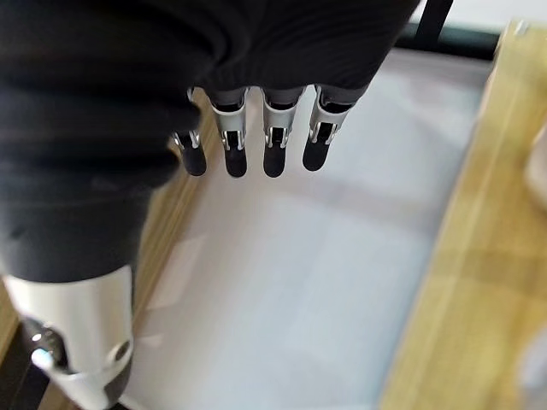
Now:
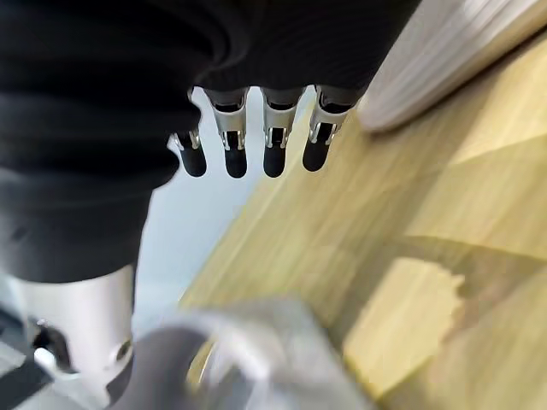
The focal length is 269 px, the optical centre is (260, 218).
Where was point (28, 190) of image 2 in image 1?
on the gripper
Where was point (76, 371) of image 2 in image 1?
on the gripper
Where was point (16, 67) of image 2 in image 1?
on the gripper
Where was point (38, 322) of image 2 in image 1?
on the gripper
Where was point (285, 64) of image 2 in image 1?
on the gripper
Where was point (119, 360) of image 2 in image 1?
on the gripper
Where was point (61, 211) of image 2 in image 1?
on the gripper
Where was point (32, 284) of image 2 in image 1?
on the gripper
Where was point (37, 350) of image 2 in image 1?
on the gripper
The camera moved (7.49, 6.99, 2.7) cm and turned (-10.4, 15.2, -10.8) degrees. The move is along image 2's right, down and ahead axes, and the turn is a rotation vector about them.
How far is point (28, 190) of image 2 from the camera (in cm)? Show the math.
Same point in image 1: it moves with the camera, so can't triangulate
Depth by eye: about 4.8 cm
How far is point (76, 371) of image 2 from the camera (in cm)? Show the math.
Same point in image 1: it moves with the camera, so can't triangulate
Depth by eye: about 7.3 cm
